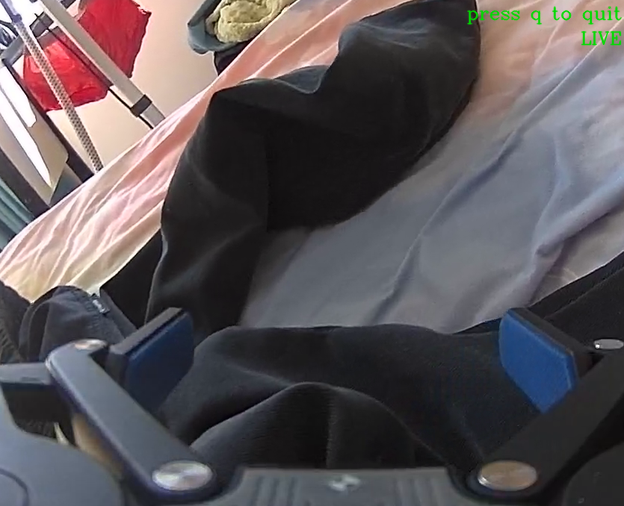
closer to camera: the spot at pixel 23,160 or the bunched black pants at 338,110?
The bunched black pants at 338,110

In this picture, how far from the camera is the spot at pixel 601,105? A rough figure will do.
0.29 metres

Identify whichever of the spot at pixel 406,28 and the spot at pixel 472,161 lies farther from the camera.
The spot at pixel 406,28

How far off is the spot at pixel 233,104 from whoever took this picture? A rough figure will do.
0.35 metres

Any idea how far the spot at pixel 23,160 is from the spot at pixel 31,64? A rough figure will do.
0.38 metres

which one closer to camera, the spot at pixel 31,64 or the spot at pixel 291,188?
The spot at pixel 291,188

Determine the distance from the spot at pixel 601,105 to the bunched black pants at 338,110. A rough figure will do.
0.16 metres

